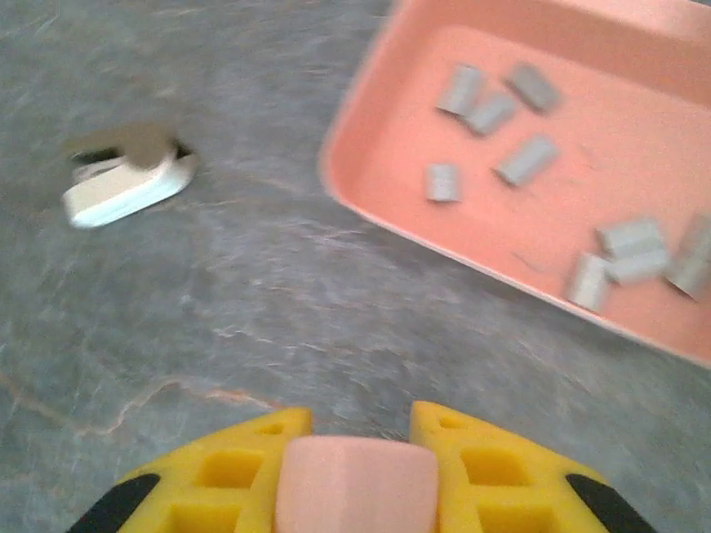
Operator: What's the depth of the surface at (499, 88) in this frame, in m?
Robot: 0.218m
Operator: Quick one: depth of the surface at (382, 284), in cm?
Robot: 21.2cm
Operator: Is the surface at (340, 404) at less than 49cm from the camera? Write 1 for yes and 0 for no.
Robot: 1
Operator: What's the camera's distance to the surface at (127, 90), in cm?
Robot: 25.1cm
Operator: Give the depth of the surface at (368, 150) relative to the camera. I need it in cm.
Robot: 21.5cm
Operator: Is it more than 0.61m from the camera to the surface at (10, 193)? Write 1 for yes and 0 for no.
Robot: 0
